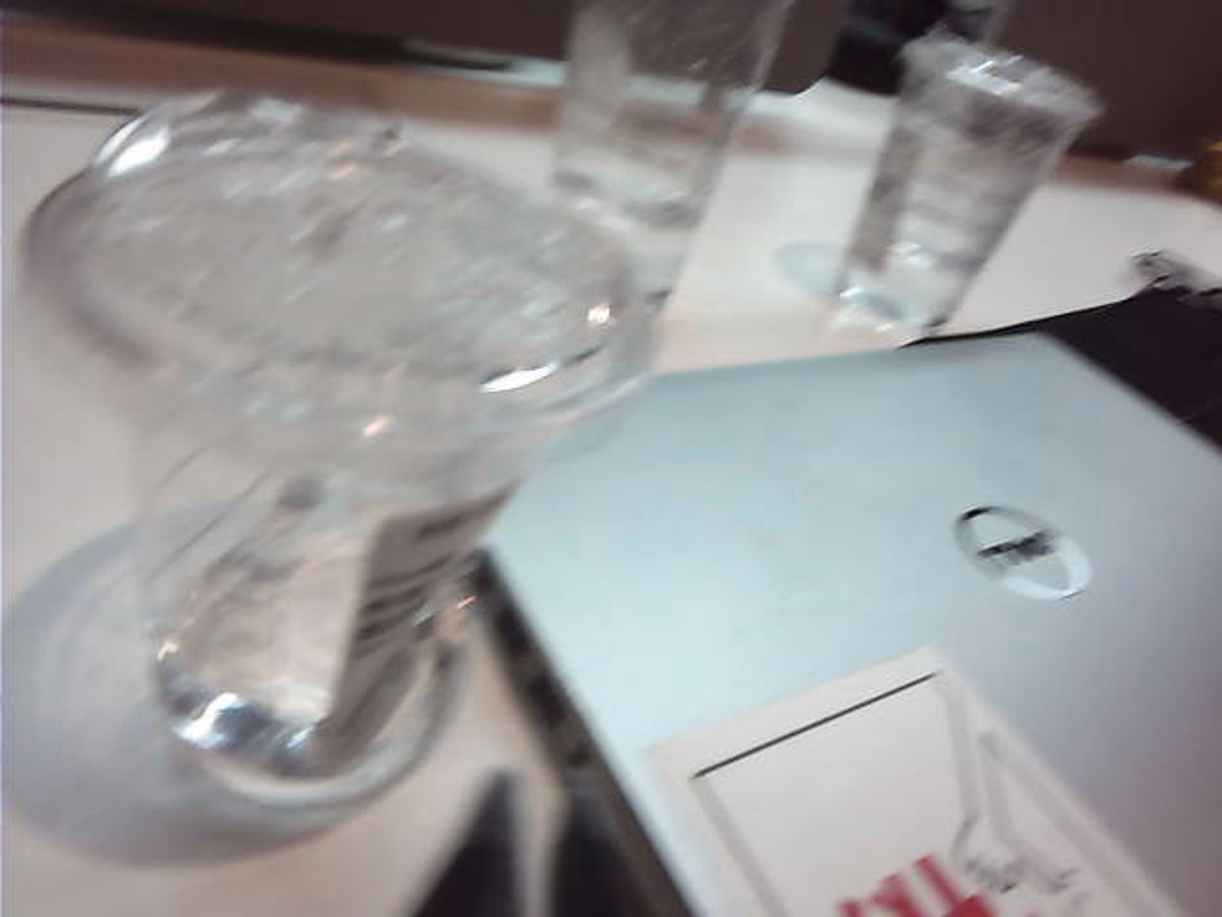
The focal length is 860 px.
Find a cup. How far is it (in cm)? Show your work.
Position in the image: (663, 71)
Endpoints: (566, 85), (724, 153)
Apparent span = √((724 - 566)² + (153 - 85)²) = 172 px
True span ≈ 6.8 cm
Depth = focal length · true span / apparent span = 860 · 6.8 / 172 = 34.0 cm
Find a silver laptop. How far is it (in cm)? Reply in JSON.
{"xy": [778, 526], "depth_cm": 25.3}
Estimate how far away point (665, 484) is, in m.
0.26
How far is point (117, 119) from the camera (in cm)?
42.5
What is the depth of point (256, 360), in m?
0.11
